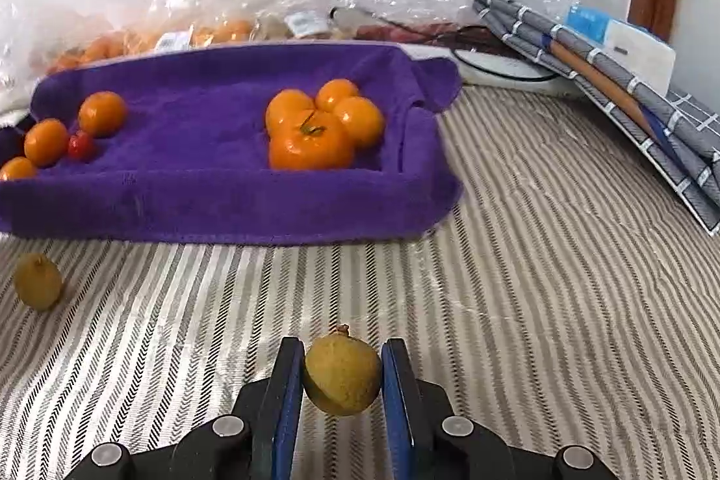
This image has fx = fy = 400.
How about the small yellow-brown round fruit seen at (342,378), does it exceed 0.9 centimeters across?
yes
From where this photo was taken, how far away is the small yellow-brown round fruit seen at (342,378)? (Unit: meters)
It's roughly 0.102 meters from the lens.
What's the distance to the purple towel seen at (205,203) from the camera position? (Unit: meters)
That's 0.180 meters.
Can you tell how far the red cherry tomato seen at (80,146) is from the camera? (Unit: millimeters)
Looks like 241 millimeters.
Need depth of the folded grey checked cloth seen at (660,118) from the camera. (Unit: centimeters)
21.3 centimeters, roughly.
